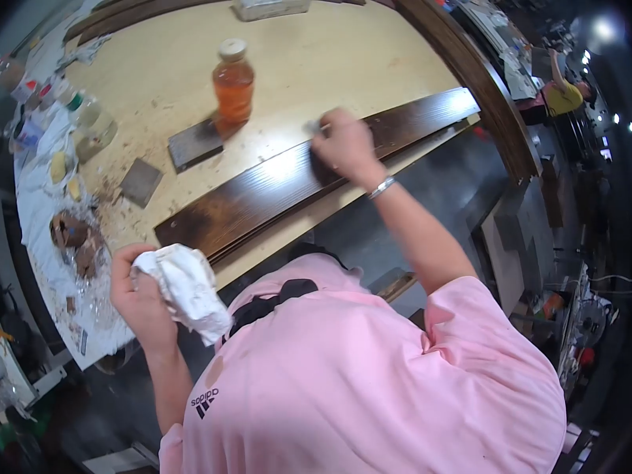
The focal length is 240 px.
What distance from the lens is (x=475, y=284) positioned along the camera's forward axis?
0.251 meters

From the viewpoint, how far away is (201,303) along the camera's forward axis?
0.195 meters

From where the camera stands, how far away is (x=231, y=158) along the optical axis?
0.436 m

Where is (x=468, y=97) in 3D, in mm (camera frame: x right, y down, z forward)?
(474, -432, 548)

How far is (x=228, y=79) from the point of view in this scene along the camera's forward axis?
0.976 feet

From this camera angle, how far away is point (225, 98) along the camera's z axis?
1.106 ft

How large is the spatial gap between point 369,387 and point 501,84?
0.985m

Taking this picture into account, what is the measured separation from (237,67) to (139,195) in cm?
28.6

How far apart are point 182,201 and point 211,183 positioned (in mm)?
66

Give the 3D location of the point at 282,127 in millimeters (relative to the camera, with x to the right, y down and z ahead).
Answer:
(-67, -227, 467)

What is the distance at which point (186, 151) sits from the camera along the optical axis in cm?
38.5

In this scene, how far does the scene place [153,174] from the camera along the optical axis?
14.45 inches

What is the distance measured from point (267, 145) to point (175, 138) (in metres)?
0.186

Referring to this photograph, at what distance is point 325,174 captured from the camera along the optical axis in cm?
40.3

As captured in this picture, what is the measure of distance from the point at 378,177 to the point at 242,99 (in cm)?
26.1

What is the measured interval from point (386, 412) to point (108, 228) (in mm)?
527

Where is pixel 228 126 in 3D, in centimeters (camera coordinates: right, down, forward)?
(-17.1, -22.1, 42.4)

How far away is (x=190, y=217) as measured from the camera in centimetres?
32.9
